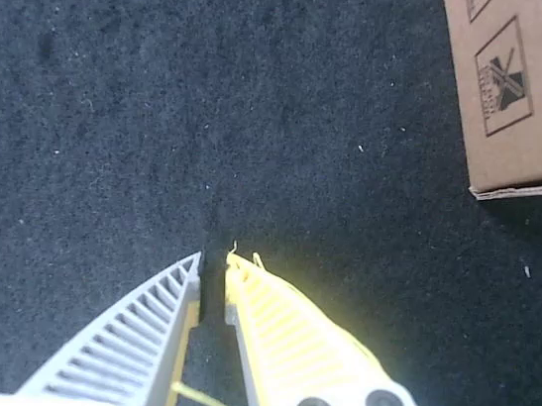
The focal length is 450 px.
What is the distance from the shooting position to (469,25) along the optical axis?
136 mm

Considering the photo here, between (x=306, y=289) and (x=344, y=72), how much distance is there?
70 mm

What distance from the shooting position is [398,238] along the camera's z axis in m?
0.140

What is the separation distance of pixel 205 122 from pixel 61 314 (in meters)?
0.078

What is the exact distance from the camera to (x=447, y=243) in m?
0.139

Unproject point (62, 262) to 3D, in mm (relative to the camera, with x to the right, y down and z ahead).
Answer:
(-68, 20, 146)

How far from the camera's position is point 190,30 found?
151mm

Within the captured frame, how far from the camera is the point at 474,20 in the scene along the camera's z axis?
13.3 centimetres

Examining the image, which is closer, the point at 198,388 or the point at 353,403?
the point at 353,403

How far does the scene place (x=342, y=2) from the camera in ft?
0.484

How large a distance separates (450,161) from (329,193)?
3.8 cm

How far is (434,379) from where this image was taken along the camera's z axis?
137 millimetres

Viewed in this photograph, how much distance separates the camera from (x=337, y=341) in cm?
9.3

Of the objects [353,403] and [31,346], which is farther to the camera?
[31,346]

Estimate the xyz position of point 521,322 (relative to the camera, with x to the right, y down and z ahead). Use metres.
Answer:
(0.074, 0.035, 0.137)

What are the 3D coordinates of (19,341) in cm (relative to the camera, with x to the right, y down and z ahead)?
(-8.2, 4.5, 14.5)

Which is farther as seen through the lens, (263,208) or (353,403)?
(263,208)

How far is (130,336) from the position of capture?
0.094 meters

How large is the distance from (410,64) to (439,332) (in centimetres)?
8.5

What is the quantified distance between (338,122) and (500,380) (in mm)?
91

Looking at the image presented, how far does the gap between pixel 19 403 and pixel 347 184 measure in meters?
0.103
